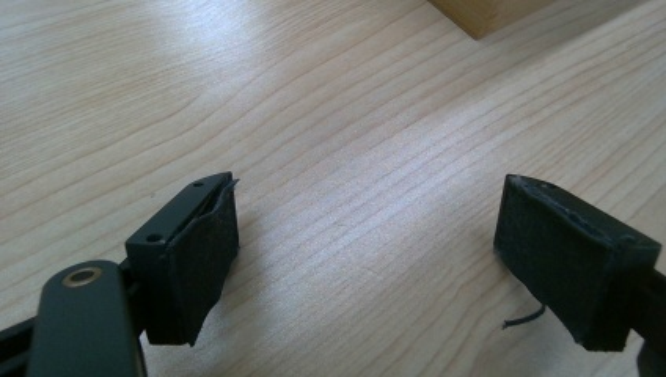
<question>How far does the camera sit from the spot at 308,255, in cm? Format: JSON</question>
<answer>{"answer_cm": 10.6}</answer>
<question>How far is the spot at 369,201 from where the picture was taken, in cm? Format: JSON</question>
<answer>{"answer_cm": 11.4}</answer>
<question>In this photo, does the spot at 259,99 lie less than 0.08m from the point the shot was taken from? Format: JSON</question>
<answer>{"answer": false}</answer>
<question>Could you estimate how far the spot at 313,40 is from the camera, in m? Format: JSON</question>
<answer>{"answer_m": 0.146}</answer>
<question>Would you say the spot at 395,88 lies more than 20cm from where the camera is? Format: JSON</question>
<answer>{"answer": false}</answer>
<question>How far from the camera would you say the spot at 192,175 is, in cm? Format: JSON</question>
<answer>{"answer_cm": 11.9}</answer>
